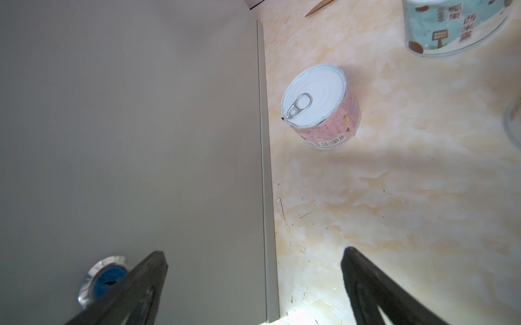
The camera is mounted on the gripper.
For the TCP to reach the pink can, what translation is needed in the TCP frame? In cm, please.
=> right: 7.3 cm / up: 4.1 cm / forward: 12.6 cm
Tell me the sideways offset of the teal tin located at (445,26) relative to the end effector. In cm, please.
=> right: 17.9 cm
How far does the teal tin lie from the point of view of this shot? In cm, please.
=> 16.7 cm
